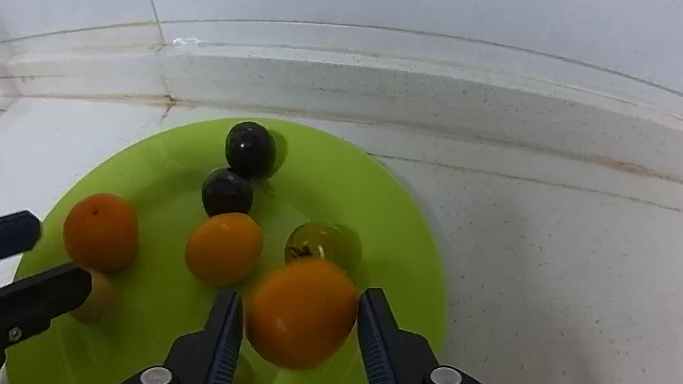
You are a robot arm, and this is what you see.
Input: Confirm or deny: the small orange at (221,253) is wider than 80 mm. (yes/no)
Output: no
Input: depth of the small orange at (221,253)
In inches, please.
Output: 6.8 in
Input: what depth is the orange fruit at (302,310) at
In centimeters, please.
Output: 10.0 cm
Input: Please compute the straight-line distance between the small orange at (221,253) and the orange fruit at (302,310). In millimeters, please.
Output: 79 mm
